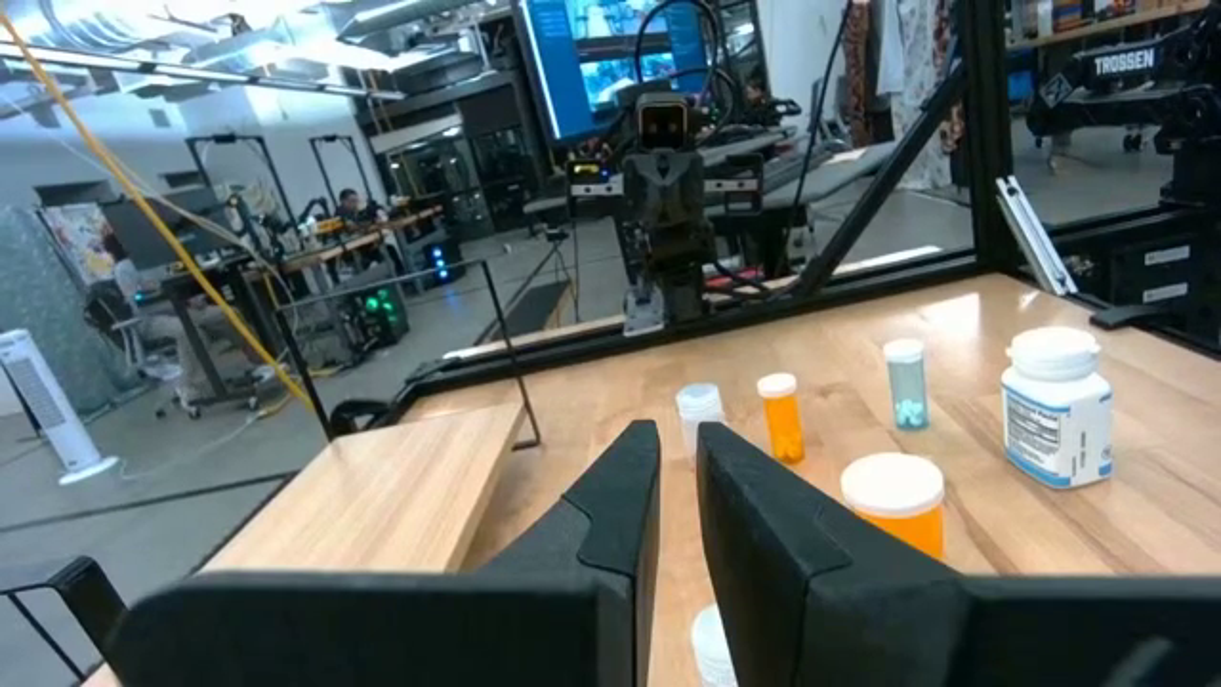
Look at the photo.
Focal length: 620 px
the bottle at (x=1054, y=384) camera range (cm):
33.7
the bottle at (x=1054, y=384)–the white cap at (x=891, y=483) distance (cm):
13.3
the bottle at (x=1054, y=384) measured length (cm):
9.1
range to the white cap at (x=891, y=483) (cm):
28.4
